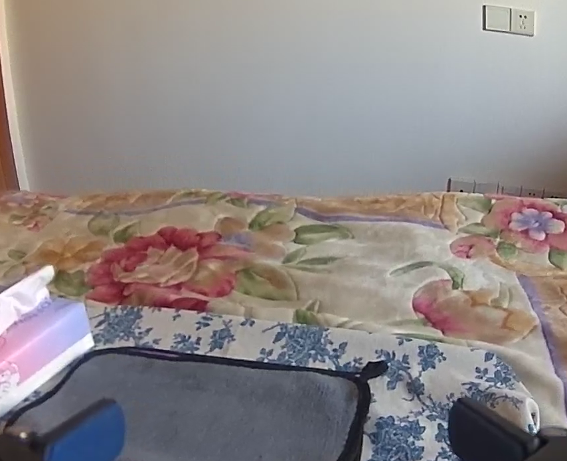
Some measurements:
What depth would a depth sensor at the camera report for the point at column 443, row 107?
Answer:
About 151.4 cm
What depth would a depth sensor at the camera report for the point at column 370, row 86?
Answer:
About 154.7 cm
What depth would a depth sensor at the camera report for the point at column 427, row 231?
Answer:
About 79.7 cm
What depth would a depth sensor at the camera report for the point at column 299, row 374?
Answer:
About 44.8 cm
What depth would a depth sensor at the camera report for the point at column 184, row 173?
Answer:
About 181.2 cm
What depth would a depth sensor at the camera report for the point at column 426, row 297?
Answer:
About 62.3 cm
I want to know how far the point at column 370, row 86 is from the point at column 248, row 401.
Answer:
About 132.9 cm
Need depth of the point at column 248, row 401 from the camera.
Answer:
About 41.5 cm
